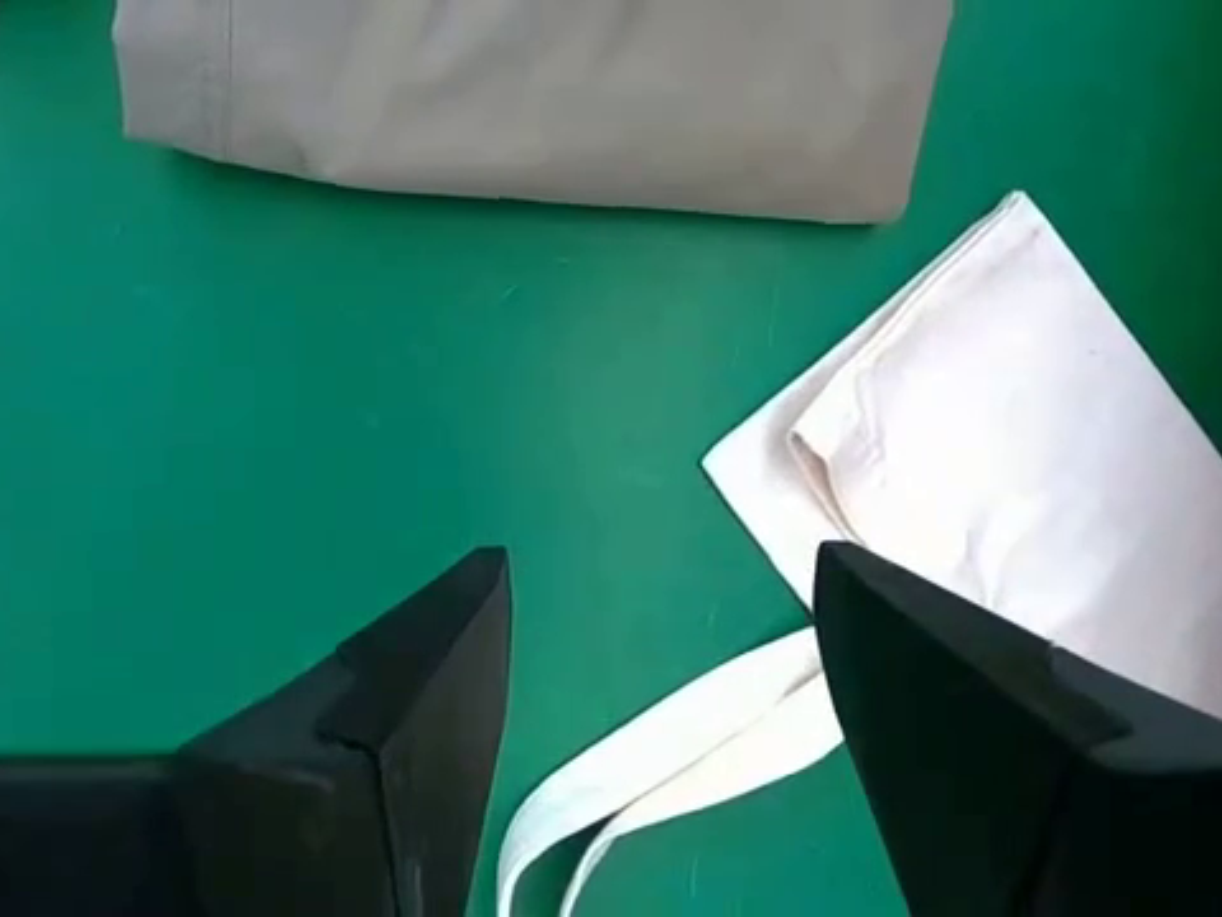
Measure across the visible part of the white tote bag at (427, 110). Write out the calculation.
Actual size ~ 27.1 cm
Endpoints: (126, 110), (925, 110)
Apparent size = 925 - 126 = 799 px
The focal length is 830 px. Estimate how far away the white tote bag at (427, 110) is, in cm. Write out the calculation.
Depth = focal length * actual size / apparent size = 830 * 27.1 / 799 = 28.2 cm
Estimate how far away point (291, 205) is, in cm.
29.7
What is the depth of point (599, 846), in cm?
29.4
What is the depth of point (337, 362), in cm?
29.6
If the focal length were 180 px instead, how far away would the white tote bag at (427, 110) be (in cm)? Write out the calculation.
Depth = focal length * actual size / apparent size = 180 * 27.1 / 799 = 6.1 cm
